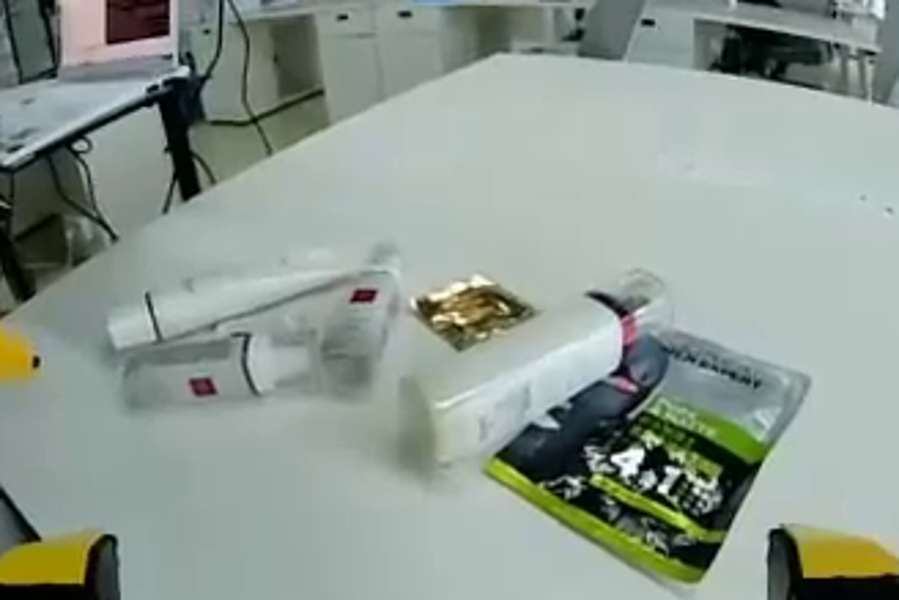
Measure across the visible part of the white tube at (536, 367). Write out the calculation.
Physical size ≈ 4.3 cm
Edge pixels: (517, 327), (553, 404)
Size in pixels = √((553 − 517)² + (404 − 327)²) = 85 px
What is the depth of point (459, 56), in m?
2.735
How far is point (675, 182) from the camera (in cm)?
54.3
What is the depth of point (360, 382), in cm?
32.9
